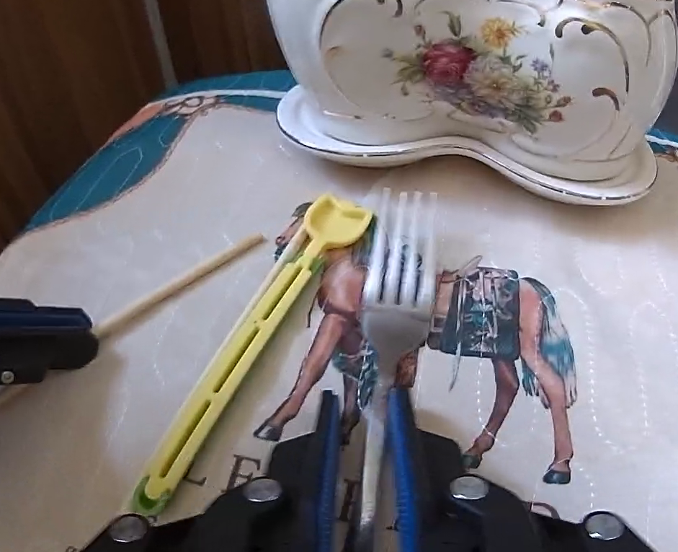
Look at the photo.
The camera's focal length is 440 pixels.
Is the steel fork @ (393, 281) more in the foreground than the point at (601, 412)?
no
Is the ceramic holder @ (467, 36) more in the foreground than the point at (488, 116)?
yes
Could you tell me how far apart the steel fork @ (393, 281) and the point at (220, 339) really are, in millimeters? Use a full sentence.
Taking depth into account, the steel fork @ (393, 281) and the point at (220, 339) are 64 mm apart.
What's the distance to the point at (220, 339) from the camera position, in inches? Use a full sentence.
The point at (220, 339) lies at roughly 5.9 in from the camera.
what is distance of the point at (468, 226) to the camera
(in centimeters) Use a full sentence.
From where the picture was taken, the point at (468, 226) is about 17.5 cm away.
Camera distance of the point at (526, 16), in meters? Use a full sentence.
Looking through the camera, the point at (526, 16) is about 0.120 m away.
